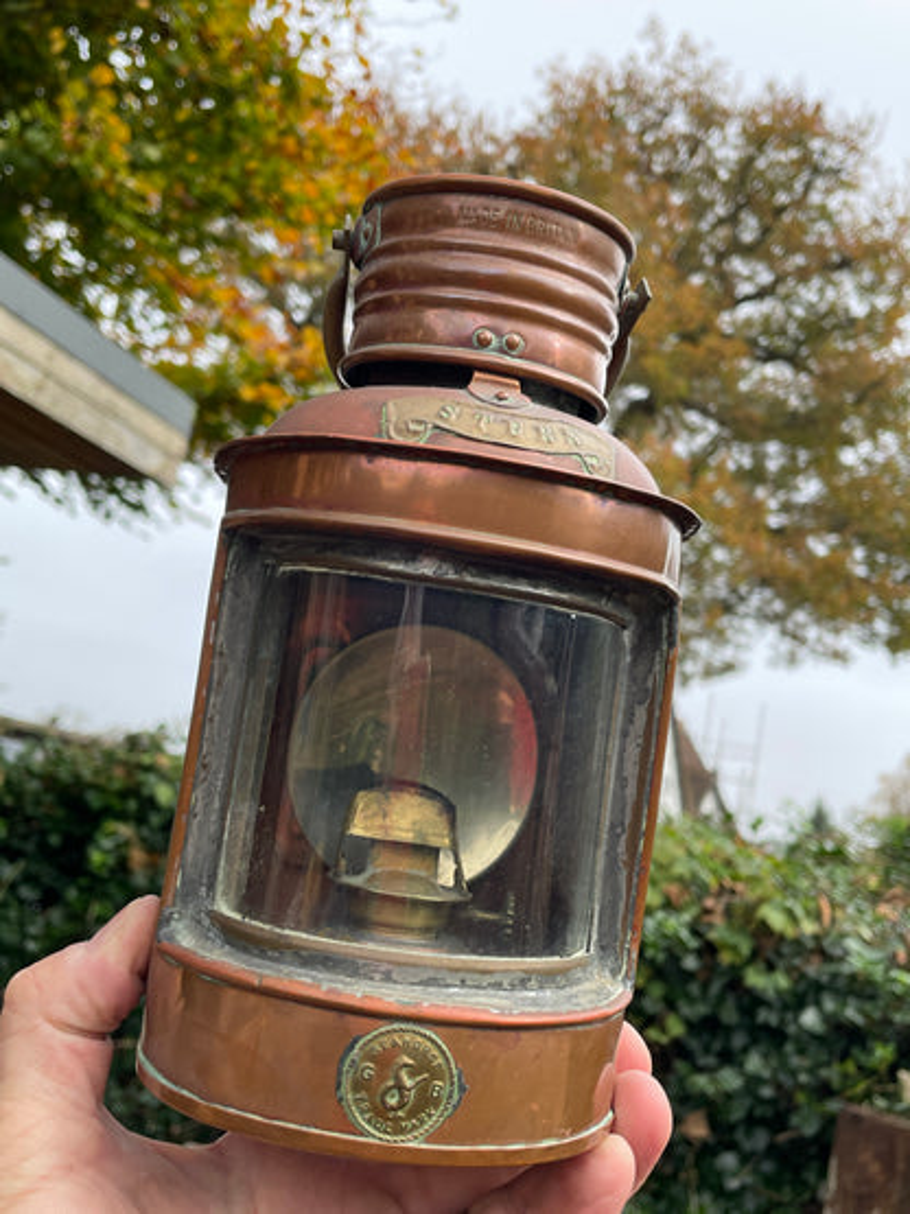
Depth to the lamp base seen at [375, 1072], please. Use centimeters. 36.8 cm
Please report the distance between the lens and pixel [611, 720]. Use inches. 16.4 in
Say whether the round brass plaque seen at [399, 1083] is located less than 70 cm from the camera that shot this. Yes
